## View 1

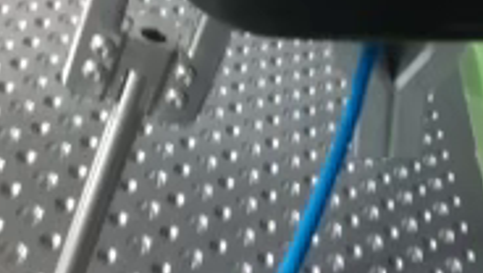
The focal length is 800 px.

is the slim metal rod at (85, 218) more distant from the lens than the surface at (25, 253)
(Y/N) N
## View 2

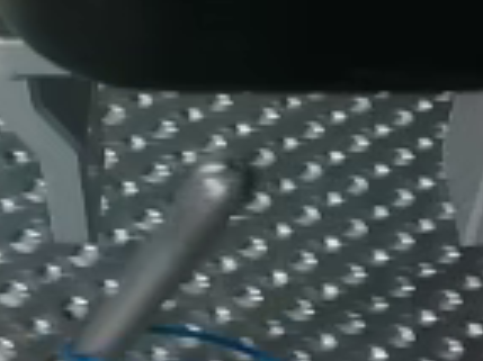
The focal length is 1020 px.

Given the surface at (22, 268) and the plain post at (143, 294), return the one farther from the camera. surface at (22, 268)
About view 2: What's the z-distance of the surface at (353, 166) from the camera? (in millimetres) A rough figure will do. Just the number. 407
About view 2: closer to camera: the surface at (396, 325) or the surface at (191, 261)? surface at (191, 261)
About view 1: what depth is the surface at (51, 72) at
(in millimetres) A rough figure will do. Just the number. 371
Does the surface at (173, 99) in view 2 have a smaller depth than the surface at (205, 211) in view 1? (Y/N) N
